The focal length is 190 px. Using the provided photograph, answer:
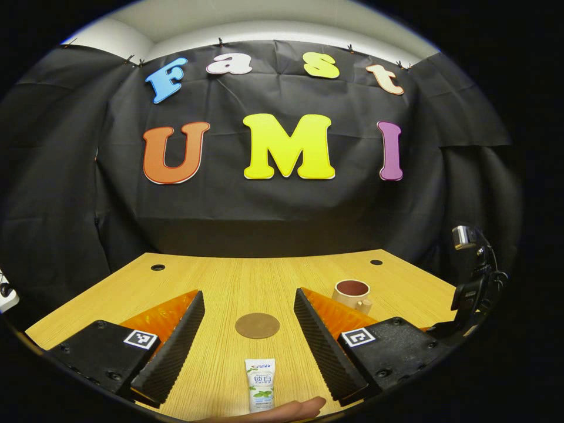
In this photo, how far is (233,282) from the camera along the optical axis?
0.491 metres

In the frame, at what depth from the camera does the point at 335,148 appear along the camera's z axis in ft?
2.261

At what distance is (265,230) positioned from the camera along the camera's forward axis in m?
0.681

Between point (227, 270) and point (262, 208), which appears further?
point (262, 208)

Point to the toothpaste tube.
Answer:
[259, 384]

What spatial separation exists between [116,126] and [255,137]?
58.1 centimetres

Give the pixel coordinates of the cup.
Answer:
[353,295]

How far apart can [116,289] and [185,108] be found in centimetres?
79.1

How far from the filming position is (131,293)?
0.321 m

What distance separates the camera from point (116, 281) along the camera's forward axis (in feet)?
1.129

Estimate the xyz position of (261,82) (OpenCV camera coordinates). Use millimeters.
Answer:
(-59, -635, 630)

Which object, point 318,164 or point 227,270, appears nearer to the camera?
point 227,270

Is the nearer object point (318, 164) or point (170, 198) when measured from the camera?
point (170, 198)

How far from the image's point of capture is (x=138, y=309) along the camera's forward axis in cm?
27.4

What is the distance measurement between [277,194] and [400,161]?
24.37 inches

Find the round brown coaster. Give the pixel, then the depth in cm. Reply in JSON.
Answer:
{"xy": [258, 325], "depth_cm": 32.0}

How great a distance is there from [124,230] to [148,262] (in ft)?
0.657

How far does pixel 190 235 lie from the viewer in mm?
634

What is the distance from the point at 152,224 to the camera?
0.587 m

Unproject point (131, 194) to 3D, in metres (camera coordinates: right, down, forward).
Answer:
(-0.555, -0.079, 0.536)
